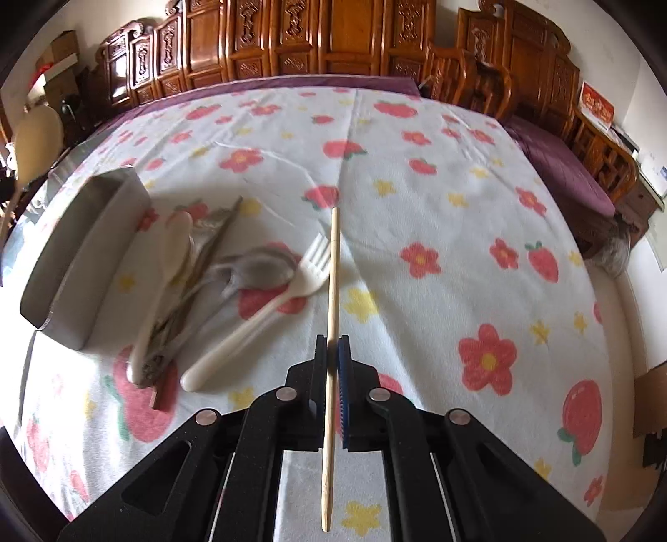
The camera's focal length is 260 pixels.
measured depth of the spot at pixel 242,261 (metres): 0.195
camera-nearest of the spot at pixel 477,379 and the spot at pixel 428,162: spot at pixel 477,379
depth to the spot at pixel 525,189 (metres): 0.272
